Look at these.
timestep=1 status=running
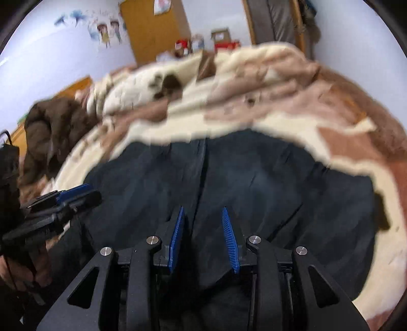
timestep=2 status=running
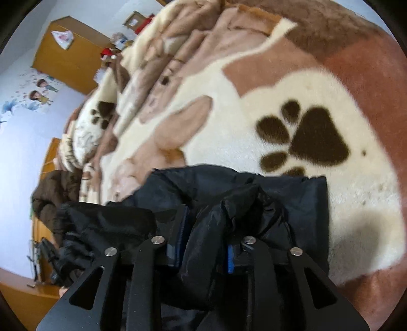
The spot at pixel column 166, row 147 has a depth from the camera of 30 centimeters.
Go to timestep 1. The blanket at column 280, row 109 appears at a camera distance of 37 centimeters.
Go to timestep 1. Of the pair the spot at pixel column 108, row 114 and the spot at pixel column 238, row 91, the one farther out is the spot at pixel column 108, row 114.
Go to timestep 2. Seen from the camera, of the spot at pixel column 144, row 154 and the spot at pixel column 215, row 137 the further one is the spot at pixel column 144, row 154.
